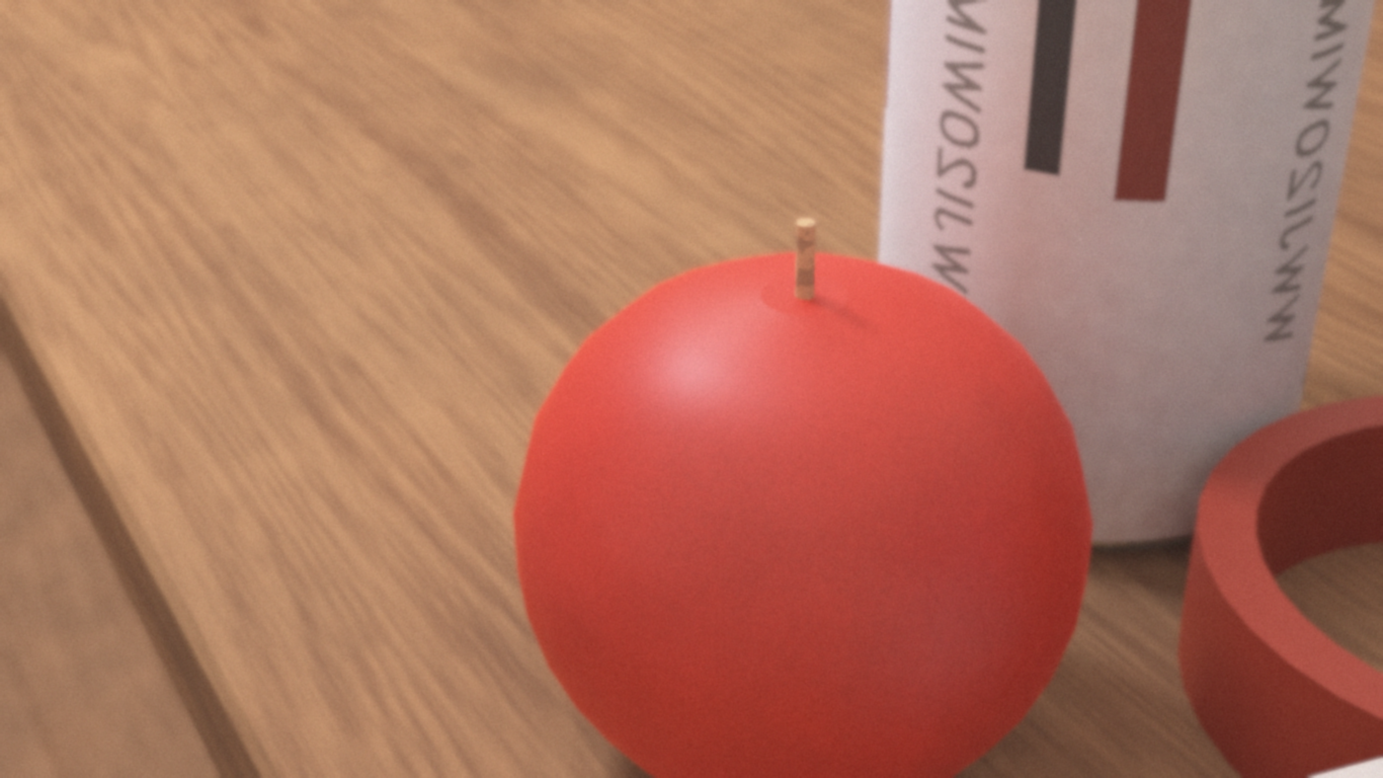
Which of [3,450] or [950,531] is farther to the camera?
[3,450]

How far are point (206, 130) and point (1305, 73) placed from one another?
0.964 feet

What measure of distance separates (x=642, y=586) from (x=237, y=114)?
0.972 feet

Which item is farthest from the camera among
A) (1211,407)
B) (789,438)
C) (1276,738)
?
(1211,407)

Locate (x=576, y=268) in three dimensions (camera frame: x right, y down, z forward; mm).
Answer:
(-25, -26, 395)

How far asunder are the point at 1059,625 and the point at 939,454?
0.103 feet

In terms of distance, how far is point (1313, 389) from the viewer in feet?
1.139

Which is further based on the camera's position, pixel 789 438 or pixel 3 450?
pixel 3 450

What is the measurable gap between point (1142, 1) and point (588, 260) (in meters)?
0.172

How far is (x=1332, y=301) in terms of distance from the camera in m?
0.377

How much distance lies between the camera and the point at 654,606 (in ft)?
0.709

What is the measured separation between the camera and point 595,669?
0.226 m

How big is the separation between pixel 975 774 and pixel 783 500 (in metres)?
0.070

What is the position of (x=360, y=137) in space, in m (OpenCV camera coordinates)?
(-0.084, -0.063, 0.459)

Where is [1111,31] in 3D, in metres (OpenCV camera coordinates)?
(0.059, -0.050, 0.254)

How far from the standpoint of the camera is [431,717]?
0.270m

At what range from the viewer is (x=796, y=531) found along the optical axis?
0.690 feet

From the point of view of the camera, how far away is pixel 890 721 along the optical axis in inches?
8.57

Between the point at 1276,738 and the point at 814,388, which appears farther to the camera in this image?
the point at 1276,738

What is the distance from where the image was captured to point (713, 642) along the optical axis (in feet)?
0.702

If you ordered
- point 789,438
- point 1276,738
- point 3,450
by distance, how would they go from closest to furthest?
point 789,438, point 1276,738, point 3,450

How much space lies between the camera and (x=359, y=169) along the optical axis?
442 millimetres

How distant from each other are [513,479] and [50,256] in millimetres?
143
